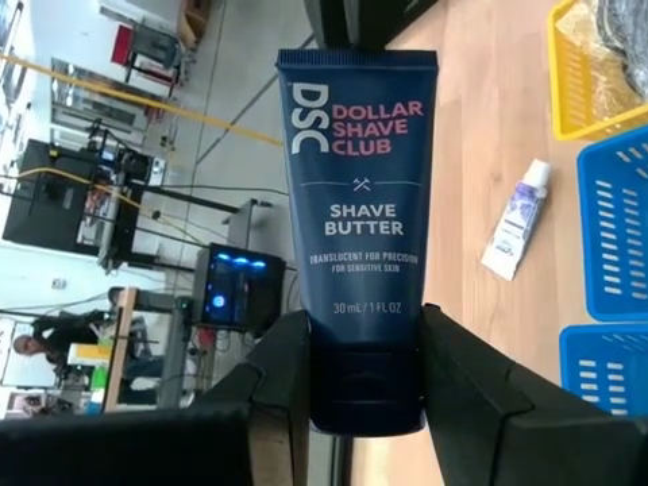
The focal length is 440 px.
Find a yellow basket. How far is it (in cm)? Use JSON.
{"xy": [581, 123], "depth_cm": 30.8}
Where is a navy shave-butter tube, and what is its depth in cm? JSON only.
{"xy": [358, 96], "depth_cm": 11.5}
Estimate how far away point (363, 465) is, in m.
0.48
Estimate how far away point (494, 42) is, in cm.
44.8
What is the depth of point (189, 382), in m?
2.94
